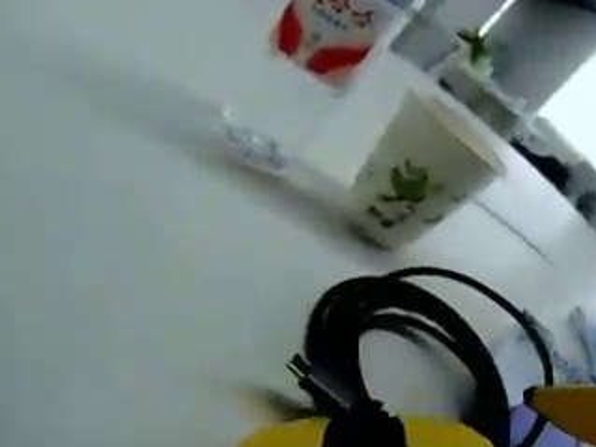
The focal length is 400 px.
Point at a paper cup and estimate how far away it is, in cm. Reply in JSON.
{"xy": [432, 159], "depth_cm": 19.5}
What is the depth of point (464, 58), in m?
3.089
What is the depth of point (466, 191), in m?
0.207
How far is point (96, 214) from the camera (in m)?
0.129
